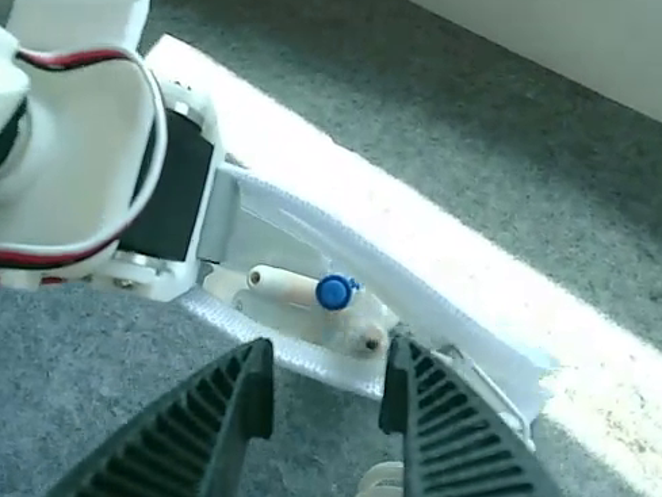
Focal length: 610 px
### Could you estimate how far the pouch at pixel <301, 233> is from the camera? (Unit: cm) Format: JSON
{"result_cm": 16.1}

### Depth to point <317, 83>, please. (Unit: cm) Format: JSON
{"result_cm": 48.0}

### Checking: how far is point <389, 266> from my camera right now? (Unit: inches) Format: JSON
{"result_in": 5.7}

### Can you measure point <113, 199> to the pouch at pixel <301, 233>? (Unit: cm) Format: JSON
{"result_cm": 5.6}

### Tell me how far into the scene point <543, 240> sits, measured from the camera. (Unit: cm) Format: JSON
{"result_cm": 38.7}

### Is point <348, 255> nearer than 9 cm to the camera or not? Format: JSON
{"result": false}

